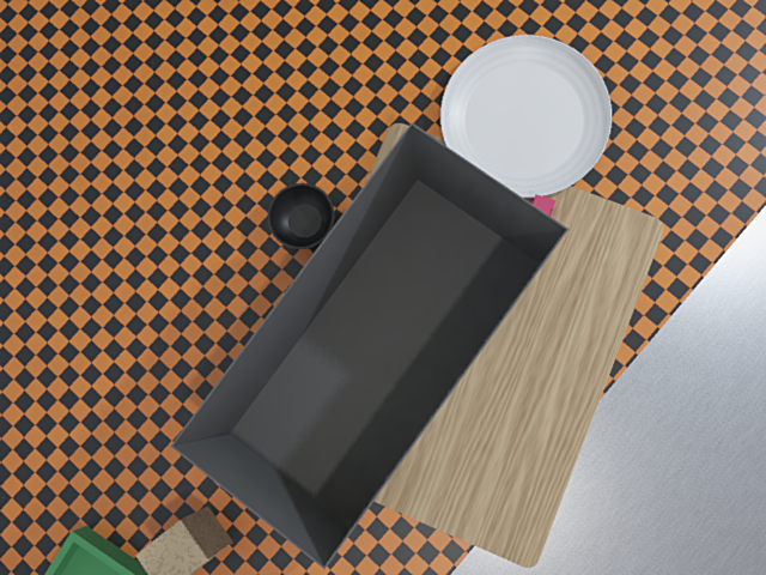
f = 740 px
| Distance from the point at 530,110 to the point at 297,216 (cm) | 32.3 |
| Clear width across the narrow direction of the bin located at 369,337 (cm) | 18.5 |
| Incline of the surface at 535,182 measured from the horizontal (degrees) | 22 |
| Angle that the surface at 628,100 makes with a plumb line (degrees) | 90 |
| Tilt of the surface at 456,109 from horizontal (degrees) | 23 |
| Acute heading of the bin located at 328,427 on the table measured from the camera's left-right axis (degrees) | 54 |
